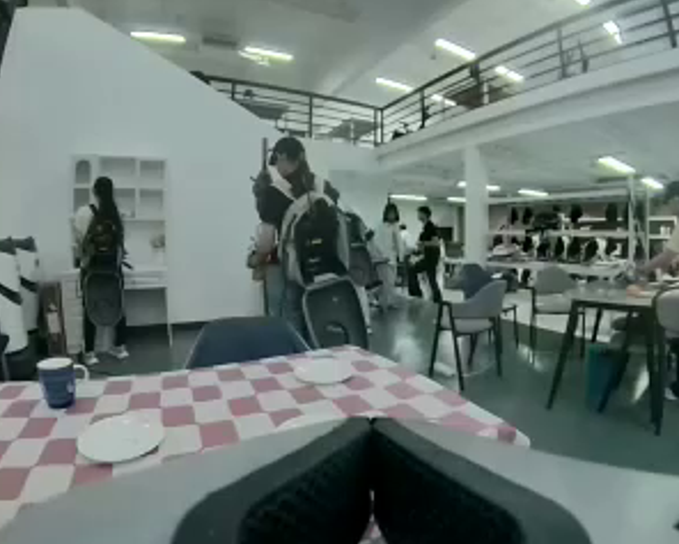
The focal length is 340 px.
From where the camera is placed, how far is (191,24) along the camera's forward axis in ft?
18.303

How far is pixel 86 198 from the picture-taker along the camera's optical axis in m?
3.053

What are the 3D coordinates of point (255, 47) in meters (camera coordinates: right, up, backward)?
(-1.793, 4.583, -6.267)

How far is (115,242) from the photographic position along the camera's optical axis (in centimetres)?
265.3

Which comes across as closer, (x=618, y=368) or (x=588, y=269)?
(x=618, y=368)

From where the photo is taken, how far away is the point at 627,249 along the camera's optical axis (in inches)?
120.27

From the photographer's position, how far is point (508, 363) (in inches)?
107.07

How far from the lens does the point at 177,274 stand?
141.60 inches

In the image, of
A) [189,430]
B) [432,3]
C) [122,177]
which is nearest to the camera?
[189,430]

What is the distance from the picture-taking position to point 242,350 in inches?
42.96

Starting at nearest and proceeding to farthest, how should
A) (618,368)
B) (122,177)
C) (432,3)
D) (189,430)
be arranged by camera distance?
(189,430) → (618,368) → (122,177) → (432,3)

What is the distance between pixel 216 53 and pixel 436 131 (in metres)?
4.746

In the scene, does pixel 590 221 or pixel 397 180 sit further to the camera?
pixel 397 180

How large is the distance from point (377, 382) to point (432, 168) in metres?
5.149

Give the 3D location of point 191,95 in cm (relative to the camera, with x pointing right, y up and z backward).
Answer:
(-169.8, 196.5, -351.0)

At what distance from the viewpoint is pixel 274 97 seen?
17.783 ft

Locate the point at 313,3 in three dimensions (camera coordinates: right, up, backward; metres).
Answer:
(-0.564, 4.854, -5.298)

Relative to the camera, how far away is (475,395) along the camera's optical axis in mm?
2212

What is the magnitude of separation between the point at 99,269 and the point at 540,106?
15.688 ft

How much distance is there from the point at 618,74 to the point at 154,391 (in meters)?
4.229

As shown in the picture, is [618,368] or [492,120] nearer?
[618,368]

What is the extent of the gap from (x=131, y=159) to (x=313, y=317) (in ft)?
9.630

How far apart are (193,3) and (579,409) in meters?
7.859
